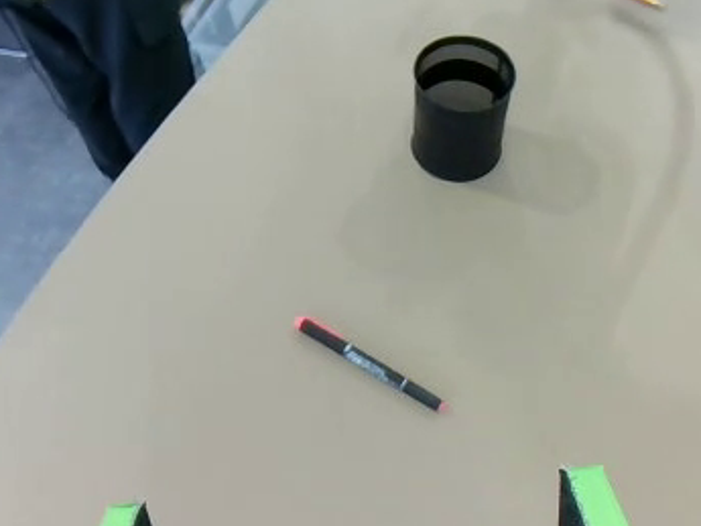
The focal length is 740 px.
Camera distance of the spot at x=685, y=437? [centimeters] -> Estimated at 53.3 centimeters.
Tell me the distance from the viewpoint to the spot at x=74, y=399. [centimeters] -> About 57.2 centimeters.
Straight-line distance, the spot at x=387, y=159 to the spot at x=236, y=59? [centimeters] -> 19.8 centimeters or so.
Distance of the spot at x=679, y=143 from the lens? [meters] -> The spot at x=679, y=143 sits about 0.660 meters away.
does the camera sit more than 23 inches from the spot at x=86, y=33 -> Yes.
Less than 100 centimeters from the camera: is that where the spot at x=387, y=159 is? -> Yes.
